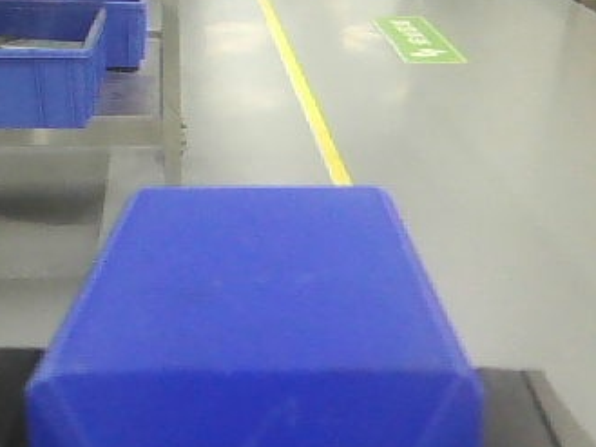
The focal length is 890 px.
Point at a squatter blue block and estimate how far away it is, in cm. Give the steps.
Pixel: (258, 391)
Edge pixels: (31, 444), (479, 444)
Size in pixels = 479 - 31 = 448 px
True size ≈ 4.2 cm
Depth = focal length * true size / size in pixels = 890 * 4.2 / 448 = 8.3 cm
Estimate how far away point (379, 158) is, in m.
2.762
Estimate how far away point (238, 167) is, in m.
2.676
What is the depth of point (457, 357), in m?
0.084
